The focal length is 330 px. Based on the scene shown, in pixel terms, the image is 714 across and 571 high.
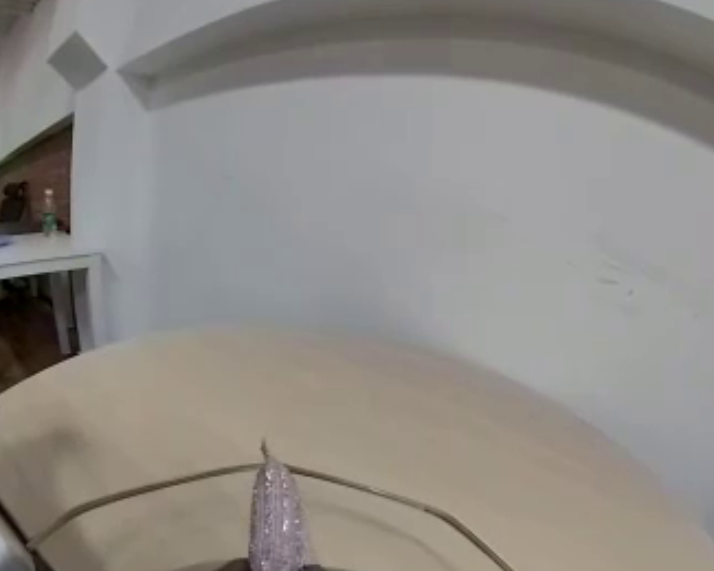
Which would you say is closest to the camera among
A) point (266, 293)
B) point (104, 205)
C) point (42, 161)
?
point (266, 293)

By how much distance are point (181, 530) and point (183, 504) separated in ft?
0.088

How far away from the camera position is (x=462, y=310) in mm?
750

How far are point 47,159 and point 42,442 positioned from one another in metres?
2.941

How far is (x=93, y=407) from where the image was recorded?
0.910 ft

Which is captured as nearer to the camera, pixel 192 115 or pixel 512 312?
pixel 512 312

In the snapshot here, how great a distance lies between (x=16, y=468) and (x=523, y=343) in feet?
2.736

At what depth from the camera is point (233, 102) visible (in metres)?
1.021

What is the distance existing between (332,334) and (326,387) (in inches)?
9.91

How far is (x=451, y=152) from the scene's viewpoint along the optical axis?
75.3cm

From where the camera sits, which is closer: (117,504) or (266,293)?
(117,504)

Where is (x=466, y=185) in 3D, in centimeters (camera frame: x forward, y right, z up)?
(74.3, 23.3, 21.6)

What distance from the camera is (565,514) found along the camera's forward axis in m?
0.309

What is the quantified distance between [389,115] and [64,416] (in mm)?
861

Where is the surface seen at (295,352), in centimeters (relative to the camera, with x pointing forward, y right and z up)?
(56.6, -10.5, -11.4)

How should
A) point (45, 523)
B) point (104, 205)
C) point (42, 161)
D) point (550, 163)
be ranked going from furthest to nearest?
point (42, 161)
point (104, 205)
point (550, 163)
point (45, 523)

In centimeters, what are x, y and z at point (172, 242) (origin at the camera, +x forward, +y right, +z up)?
(120.1, -69.7, 20.1)

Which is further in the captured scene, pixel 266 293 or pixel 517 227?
pixel 266 293

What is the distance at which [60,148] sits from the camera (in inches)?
72.18

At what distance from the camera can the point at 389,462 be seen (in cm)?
33.0

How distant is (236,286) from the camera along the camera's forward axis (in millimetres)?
1053

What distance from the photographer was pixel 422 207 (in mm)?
786

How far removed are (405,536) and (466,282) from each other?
589 millimetres
